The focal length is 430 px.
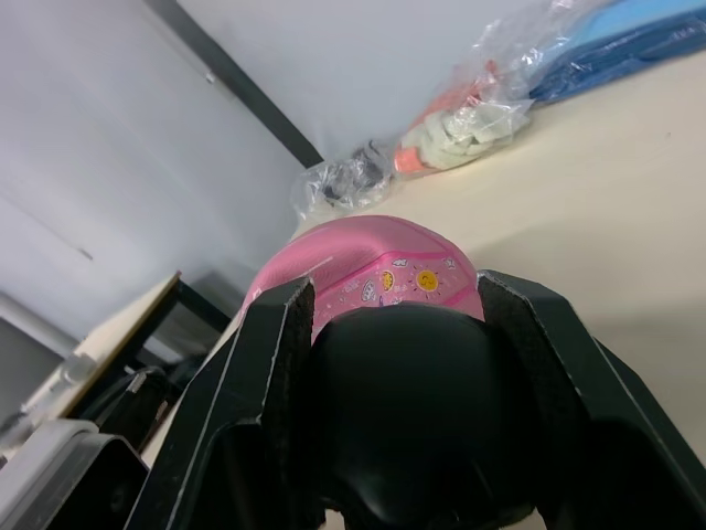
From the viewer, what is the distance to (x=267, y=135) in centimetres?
105.5

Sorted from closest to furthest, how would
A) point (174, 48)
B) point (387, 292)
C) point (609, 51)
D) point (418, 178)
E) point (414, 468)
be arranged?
point (414, 468)
point (387, 292)
point (609, 51)
point (418, 178)
point (174, 48)

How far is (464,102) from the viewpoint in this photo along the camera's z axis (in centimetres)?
54.9

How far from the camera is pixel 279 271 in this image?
265 mm

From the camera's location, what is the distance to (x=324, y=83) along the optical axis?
2.866 feet

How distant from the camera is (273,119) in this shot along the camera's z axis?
3.295ft

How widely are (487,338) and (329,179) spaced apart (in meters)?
0.673

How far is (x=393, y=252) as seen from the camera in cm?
22.2

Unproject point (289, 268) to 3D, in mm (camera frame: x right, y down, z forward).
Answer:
(-39, 4, 262)

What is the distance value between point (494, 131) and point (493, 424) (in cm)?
48.2

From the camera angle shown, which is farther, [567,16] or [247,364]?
[567,16]

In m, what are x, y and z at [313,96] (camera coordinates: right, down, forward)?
(-0.085, -0.348, 0.909)

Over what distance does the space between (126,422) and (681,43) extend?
517 millimetres

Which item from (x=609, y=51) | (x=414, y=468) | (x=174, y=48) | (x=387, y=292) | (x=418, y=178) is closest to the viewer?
(x=414, y=468)

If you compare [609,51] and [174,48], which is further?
[174,48]

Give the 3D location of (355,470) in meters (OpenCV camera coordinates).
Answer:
(0.000, 0.030, 0.061)

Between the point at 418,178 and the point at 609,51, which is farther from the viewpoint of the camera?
the point at 418,178

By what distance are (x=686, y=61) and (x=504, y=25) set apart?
30.2 cm

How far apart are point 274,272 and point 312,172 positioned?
527 millimetres

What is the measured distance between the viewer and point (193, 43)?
3.124ft

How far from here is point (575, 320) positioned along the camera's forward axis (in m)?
0.067

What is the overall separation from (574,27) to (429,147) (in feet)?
0.665

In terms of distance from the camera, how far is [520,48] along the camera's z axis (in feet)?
1.733
